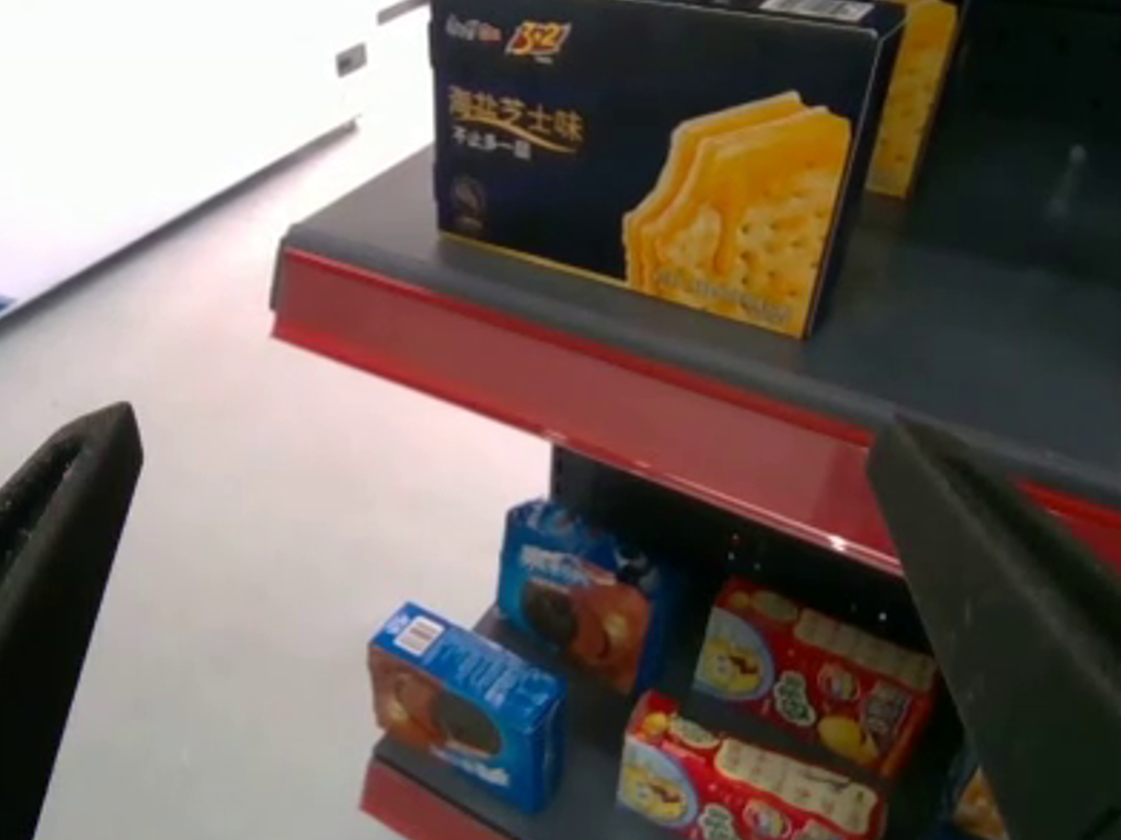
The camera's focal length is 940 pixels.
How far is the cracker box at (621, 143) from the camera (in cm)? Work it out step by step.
Physical size ≈ 15.5 cm
Edges: (432, 122), (863, 171)
Apparent size = √((863 - 432)² + (171 - 122)²) = 434 px
Depth = focal length × physical size / apparent size = 940 × 15.5 / 434 = 33.6 cm
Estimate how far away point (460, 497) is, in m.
1.497
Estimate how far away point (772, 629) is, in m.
0.632
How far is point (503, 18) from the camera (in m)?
0.318
